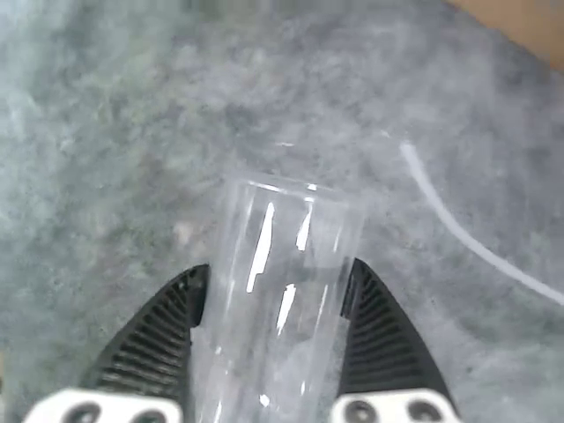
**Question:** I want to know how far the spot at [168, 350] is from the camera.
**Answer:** 0.095 m

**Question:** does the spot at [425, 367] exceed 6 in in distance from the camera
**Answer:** No

